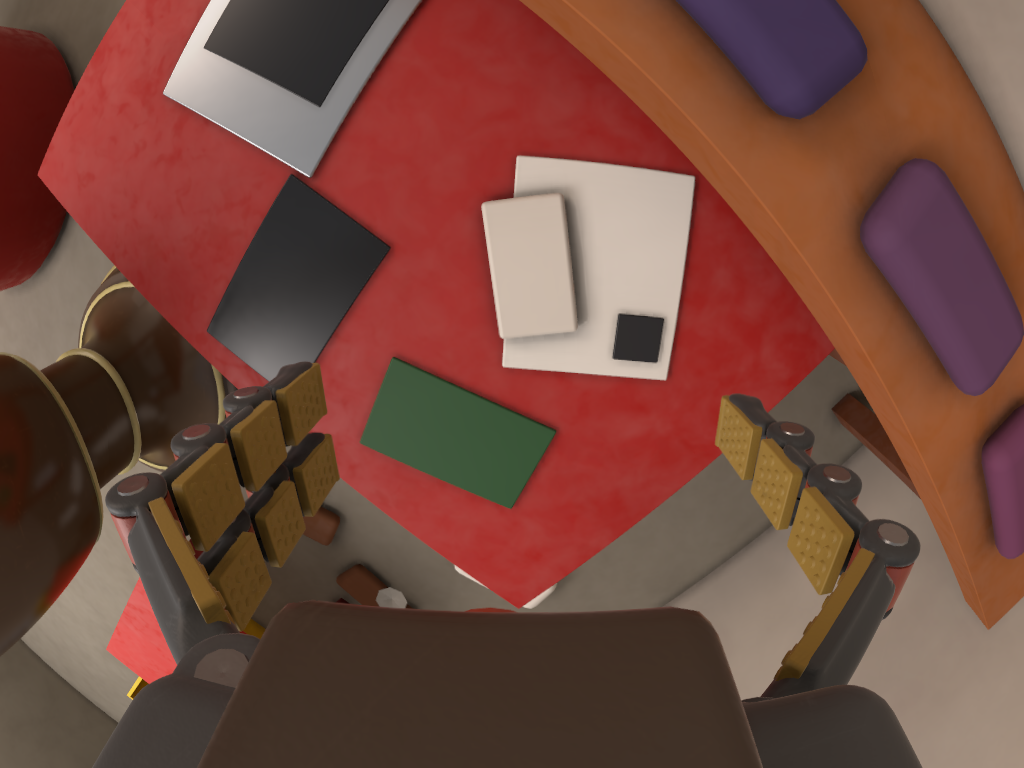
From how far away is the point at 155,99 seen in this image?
44.4 centimetres

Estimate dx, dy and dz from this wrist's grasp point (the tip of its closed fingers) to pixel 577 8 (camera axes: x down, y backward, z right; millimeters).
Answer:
(-268, -116, 41)

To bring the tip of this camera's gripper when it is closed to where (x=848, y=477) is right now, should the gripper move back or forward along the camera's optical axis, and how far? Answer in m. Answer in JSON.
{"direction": "back", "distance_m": 0.062}

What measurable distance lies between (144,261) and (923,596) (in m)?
1.397

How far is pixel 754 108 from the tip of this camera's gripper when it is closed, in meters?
0.300

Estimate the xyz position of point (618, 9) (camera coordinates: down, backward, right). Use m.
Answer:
(-0.256, -0.283, 0.073)

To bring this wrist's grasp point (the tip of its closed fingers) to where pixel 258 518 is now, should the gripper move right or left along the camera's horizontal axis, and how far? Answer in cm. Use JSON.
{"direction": "left", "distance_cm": 7.2}

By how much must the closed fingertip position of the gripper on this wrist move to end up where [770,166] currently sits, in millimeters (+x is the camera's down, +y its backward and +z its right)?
(-169, -149, 183)

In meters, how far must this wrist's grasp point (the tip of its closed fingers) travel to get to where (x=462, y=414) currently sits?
0.405

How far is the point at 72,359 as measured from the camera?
0.672m

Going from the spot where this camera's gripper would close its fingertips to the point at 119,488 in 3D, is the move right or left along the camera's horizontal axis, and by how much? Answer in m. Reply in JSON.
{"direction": "left", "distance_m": 0.085}

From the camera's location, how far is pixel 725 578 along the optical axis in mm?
1214

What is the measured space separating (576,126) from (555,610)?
124.5 cm

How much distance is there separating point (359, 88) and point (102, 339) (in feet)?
2.385

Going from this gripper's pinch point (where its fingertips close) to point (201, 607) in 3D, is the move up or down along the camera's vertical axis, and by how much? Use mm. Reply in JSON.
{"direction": "down", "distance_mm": 20}

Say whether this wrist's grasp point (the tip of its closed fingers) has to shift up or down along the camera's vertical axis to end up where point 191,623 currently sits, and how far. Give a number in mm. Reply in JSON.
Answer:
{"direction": "down", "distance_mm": 23}

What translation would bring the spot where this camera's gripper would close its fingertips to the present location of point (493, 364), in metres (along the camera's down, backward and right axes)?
(-0.033, -0.383, -0.023)

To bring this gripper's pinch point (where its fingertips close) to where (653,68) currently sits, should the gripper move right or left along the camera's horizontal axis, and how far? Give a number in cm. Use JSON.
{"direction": "right", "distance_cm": 9.3}

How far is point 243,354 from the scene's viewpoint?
1.819ft

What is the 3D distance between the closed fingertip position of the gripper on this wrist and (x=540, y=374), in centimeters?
38.7
